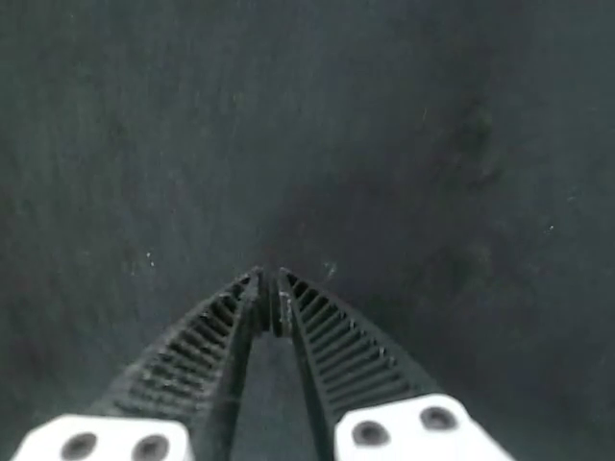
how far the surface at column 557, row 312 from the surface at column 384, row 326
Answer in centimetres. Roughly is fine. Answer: 6 centimetres or so.
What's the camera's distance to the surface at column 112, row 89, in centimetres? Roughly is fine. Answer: Close to 14 centimetres.
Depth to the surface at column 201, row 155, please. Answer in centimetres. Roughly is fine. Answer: The depth is 14 centimetres.
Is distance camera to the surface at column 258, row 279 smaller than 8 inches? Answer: Yes.
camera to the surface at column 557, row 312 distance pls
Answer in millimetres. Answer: That's 158 millimetres.
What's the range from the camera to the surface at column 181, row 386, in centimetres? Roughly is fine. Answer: About 9 centimetres from the camera.
